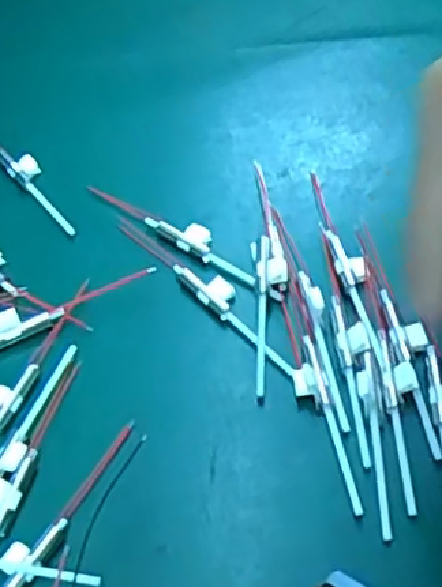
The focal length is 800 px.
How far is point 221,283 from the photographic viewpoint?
267mm

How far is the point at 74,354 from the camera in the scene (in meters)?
0.256

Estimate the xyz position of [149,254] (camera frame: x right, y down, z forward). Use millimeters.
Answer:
(-25, -13, 278)

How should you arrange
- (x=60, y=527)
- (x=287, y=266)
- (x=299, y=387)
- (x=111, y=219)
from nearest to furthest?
1. (x=60, y=527)
2. (x=299, y=387)
3. (x=287, y=266)
4. (x=111, y=219)

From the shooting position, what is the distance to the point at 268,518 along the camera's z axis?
0.221 m

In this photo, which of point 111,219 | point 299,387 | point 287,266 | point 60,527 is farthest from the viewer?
point 111,219

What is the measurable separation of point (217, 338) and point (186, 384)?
2.0 centimetres

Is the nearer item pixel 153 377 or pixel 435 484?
pixel 435 484

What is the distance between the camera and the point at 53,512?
222mm

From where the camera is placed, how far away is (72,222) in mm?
291

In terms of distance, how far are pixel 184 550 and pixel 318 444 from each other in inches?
1.98

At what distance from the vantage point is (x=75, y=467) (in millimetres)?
231

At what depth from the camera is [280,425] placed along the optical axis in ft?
0.785

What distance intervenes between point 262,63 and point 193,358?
0.165m

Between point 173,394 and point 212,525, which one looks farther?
point 173,394

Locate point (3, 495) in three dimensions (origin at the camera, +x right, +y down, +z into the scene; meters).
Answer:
(-0.062, 0.058, 0.223)

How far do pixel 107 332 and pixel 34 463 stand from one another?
0.166 ft

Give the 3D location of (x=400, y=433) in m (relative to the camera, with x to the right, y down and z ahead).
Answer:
(0.052, 0.041, 0.231)

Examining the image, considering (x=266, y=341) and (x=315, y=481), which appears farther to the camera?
(x=266, y=341)

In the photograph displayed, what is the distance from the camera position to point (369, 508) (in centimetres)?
22.1

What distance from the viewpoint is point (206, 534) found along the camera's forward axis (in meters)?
0.218

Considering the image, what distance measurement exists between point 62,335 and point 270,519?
91 mm

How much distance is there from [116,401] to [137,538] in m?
0.046
